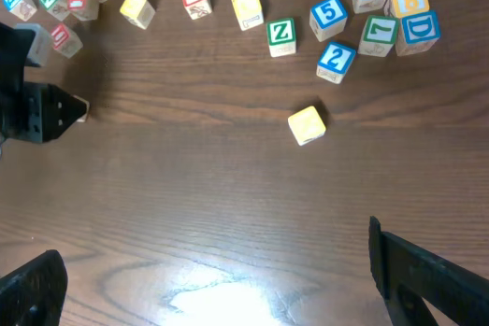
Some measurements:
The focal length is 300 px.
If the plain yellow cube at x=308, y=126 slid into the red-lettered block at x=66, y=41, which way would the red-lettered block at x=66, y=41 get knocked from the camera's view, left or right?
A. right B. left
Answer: B
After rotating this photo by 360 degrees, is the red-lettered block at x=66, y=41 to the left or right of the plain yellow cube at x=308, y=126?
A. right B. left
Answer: B
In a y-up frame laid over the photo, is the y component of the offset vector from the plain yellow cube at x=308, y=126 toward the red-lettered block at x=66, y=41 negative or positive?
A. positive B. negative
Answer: A
